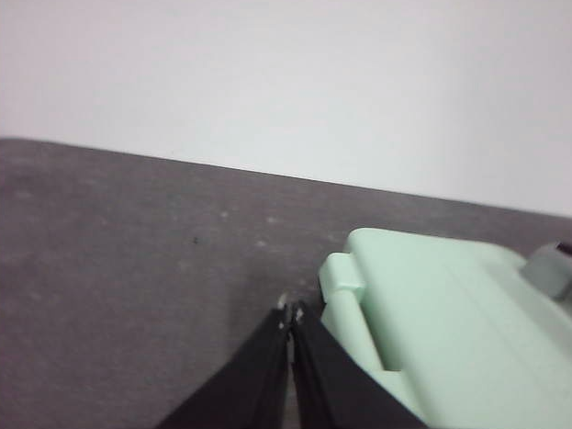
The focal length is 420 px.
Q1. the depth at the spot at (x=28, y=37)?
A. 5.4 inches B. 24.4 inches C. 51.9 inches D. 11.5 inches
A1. B

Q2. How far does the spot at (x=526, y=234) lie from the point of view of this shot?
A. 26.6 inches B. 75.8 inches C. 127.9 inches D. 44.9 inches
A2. A

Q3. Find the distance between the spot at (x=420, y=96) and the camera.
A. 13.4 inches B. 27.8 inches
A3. B

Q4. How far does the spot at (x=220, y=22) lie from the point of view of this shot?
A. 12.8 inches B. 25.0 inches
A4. B

